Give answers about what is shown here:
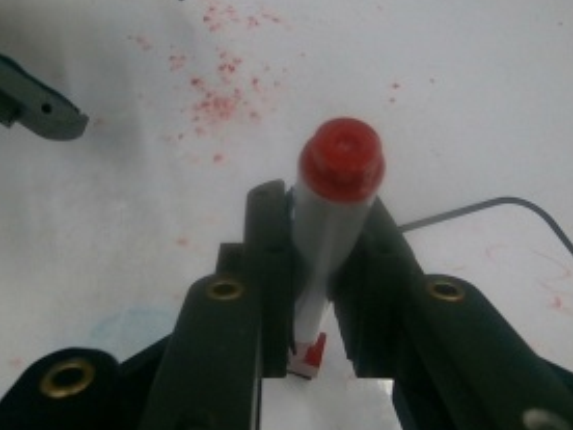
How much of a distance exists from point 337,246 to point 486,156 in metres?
0.178

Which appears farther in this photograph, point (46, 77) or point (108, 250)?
point (46, 77)

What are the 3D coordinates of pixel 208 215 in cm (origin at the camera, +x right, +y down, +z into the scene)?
(-3.3, 0.0, 18.8)

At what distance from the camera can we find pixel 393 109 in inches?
9.40

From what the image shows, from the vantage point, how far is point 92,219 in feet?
0.589

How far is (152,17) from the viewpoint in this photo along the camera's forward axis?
25.1cm

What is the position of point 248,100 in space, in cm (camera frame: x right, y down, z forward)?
(-1.9, -5.8, 22.7)

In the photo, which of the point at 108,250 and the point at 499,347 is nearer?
the point at 499,347

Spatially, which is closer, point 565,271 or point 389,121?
point 565,271

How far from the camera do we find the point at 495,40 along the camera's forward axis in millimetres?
286

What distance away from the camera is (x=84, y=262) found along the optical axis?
0.555 ft

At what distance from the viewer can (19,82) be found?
0.420 ft

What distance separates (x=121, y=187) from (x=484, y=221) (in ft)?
0.523

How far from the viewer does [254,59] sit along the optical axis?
0.244 metres

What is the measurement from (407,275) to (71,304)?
0.129 meters

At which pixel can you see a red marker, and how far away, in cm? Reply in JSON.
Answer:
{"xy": [337, 181], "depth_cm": 7.0}

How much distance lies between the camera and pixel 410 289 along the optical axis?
77 mm

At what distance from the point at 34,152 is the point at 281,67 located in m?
0.130
